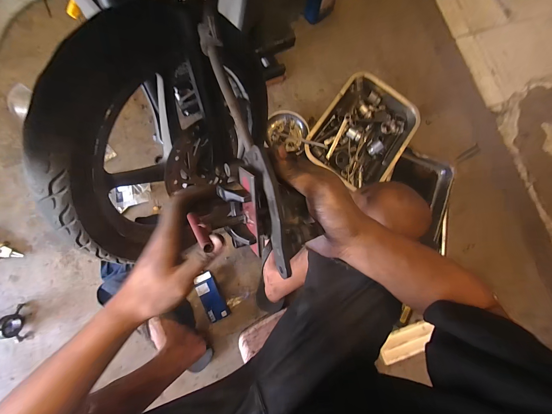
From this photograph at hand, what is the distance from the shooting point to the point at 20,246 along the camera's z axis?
2.187 feet

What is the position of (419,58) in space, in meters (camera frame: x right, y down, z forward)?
(0.570, -0.589, 0.940)

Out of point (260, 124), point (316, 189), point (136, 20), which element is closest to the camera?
point (316, 189)

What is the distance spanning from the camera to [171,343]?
576 mm

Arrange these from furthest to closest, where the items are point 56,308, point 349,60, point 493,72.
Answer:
point 493,72 → point 349,60 → point 56,308

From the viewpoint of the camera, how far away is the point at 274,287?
614 millimetres

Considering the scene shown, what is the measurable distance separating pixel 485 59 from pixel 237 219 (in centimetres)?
141.5

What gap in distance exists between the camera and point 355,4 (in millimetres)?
928

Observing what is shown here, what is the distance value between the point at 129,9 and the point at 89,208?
277mm

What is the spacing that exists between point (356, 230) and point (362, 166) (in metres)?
0.667

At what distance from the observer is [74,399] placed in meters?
0.229

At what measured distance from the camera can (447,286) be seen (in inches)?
10.83

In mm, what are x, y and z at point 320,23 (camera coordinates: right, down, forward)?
(170, -697, 900)

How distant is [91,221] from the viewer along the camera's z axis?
338mm

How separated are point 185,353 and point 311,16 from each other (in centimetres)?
115.4

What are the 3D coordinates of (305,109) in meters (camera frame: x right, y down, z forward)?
(0.103, -0.337, 0.818)

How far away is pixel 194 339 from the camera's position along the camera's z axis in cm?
62.4

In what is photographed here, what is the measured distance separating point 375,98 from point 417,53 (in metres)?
0.361

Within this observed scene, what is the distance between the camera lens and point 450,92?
0.946 m

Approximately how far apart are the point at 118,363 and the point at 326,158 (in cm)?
84.7

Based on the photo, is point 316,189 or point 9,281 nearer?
point 316,189

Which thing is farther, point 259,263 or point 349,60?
point 349,60

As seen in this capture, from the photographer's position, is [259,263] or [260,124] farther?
[259,263]
